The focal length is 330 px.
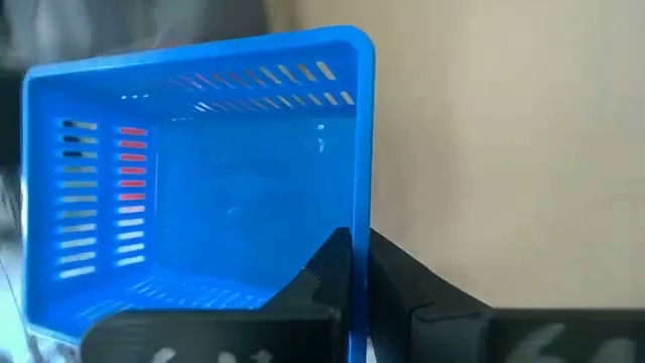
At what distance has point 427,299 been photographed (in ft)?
0.20

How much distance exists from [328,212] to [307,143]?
38 millimetres

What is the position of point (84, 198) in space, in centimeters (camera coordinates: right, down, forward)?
(-13.5, 0.7, 18.0)

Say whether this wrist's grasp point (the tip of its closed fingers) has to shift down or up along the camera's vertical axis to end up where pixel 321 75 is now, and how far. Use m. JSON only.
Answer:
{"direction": "up", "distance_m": 0.059}

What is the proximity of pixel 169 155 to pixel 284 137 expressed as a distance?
8.4 centimetres

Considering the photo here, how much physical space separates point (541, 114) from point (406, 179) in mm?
116

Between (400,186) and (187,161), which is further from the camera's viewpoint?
(400,186)

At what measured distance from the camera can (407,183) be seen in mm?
303

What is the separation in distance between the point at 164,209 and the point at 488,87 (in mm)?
252

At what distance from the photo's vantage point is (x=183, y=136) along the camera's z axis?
206 mm

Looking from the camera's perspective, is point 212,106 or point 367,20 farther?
point 367,20

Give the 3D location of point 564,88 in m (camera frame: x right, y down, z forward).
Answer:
(0.170, -0.068, 0.229)

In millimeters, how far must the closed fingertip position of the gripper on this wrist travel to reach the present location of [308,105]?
77

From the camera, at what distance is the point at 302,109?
0.17 m

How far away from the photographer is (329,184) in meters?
0.17

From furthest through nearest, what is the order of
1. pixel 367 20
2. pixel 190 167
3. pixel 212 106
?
pixel 367 20
pixel 190 167
pixel 212 106

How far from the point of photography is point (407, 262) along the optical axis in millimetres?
78

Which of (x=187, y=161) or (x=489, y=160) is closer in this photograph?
(x=187, y=161)

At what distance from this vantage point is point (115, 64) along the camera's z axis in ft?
0.42

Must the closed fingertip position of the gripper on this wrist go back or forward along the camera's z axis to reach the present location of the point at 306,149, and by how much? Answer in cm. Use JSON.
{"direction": "forward", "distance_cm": 6.7}

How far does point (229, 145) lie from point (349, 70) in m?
0.11

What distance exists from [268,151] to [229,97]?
3.9cm

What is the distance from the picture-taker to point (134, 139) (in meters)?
0.20

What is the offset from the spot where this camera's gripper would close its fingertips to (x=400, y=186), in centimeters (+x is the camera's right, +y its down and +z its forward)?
(6.0, -1.8, 19.7)

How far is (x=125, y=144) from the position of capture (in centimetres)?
19.8

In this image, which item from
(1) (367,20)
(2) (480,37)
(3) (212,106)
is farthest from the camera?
(1) (367,20)

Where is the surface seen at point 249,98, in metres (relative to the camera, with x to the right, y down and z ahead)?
(-0.036, -0.041, 0.156)
